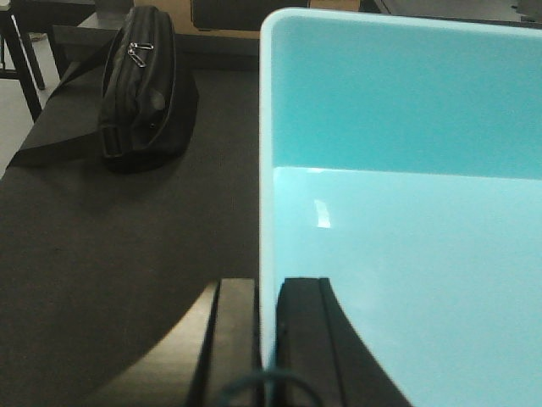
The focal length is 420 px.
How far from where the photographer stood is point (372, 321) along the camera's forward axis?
20.7 cm

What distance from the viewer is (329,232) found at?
23.1 cm

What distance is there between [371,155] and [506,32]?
0.293ft

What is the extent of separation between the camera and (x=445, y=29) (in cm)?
19.7

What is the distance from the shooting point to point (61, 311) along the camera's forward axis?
1.685 ft

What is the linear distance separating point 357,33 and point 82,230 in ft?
1.746

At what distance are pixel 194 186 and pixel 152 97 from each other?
158 mm

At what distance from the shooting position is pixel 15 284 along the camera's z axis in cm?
53.6

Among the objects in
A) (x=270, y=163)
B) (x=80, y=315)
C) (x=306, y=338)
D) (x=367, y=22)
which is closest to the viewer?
(x=306, y=338)

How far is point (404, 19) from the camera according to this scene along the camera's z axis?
196 mm

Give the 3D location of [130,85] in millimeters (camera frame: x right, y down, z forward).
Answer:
(-200, -156, 669)

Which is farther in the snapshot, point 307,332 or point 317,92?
point 317,92

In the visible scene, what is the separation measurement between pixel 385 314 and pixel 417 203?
6.9 centimetres

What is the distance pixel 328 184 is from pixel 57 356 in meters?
0.395

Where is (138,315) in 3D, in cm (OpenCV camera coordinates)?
(-14.5, 15.9, 51.7)

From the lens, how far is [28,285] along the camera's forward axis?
21.15 inches

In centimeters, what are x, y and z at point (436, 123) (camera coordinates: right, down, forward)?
(9.9, -3.4, 23.3)

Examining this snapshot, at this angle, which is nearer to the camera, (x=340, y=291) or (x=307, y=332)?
(x=307, y=332)

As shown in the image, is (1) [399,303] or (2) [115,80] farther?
(2) [115,80]

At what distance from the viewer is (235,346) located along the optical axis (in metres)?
0.081

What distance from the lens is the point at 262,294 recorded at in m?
0.098

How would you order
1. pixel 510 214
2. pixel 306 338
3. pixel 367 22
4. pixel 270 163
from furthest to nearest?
pixel 510 214 → pixel 367 22 → pixel 270 163 → pixel 306 338

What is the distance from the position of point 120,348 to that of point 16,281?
172 mm
